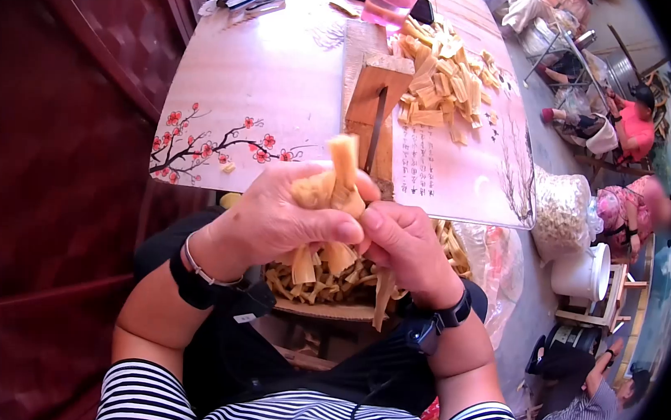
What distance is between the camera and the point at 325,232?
172 millimetres

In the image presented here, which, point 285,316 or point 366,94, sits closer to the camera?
point 366,94

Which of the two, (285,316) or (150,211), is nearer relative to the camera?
(150,211)

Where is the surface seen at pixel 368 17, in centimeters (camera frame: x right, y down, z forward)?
(6.2, -31.0, 32.2)

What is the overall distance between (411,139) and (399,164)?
0.137 feet

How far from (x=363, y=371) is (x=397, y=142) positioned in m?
0.37

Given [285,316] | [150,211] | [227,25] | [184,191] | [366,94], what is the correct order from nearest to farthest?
[366,94] < [227,25] < [150,211] < [184,191] < [285,316]

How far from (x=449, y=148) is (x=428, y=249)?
0.18 m

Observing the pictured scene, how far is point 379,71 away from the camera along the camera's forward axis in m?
0.18

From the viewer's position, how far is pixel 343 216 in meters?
0.17

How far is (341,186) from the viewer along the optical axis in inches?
7.28

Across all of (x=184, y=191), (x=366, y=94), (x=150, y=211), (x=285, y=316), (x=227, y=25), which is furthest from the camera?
(x=285, y=316)

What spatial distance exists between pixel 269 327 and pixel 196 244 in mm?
584

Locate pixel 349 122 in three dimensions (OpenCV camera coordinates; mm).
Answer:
(17, -97, 271)

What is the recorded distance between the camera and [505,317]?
0.56 meters

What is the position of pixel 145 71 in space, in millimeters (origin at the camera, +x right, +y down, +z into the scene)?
(-300, -225, 274)

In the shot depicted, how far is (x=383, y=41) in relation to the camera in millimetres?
293

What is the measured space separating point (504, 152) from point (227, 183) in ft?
1.38

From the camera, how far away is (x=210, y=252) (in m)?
0.19

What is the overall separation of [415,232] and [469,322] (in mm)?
168

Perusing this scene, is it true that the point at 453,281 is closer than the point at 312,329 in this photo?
Yes

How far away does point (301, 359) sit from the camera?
0.45 m

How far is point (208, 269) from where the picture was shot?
0.19 metres
